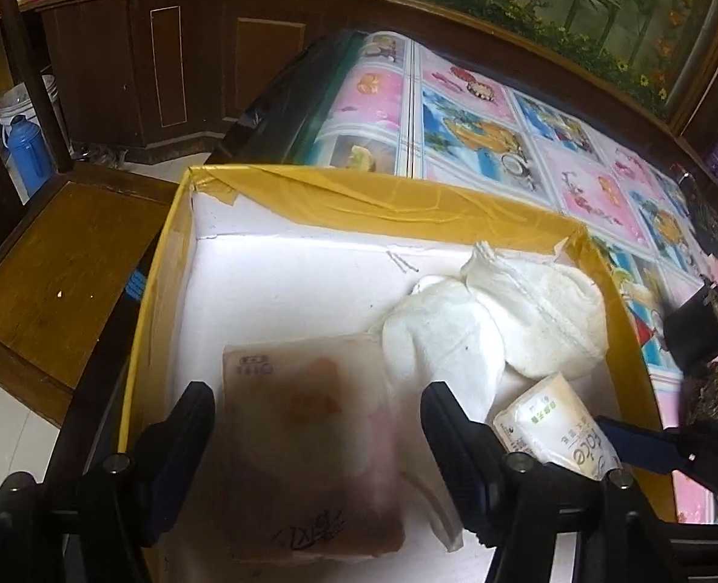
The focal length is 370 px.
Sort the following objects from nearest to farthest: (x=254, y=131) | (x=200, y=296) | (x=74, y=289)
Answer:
(x=200, y=296)
(x=254, y=131)
(x=74, y=289)

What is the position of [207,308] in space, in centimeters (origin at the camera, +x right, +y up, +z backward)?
(-6.6, -0.8, -15.3)

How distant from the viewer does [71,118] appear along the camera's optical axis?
1046 millimetres

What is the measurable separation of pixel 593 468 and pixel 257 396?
0.494ft

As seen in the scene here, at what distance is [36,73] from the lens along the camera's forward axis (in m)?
0.354

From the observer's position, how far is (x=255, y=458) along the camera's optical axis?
4.10 inches

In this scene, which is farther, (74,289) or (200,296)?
(74,289)

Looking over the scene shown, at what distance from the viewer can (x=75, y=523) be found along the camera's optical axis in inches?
2.01

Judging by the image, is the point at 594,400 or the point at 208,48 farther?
the point at 208,48

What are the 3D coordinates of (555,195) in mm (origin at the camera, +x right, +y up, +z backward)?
(189, 89, -310)

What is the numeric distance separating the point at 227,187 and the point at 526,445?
17.2 cm

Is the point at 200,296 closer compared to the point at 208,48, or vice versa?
the point at 200,296

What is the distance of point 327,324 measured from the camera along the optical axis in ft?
0.539

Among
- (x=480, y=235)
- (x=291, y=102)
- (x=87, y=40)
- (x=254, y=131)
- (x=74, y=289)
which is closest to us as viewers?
(x=480, y=235)

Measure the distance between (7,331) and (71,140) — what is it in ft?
4.185

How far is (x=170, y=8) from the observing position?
824mm

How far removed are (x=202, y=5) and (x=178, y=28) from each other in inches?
4.41

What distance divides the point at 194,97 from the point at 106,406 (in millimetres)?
1403

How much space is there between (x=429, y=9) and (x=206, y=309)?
1159mm

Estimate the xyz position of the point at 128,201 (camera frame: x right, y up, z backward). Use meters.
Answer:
(-0.389, 0.155, -0.531)

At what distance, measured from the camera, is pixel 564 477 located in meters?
0.072

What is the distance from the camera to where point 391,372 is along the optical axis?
5.07 inches

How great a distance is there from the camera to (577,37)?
89.9cm
